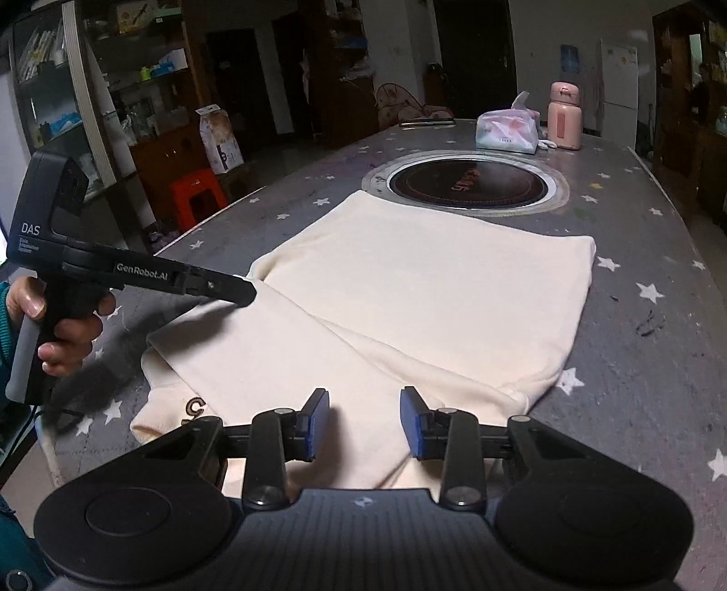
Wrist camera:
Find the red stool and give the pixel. column 196, row 196
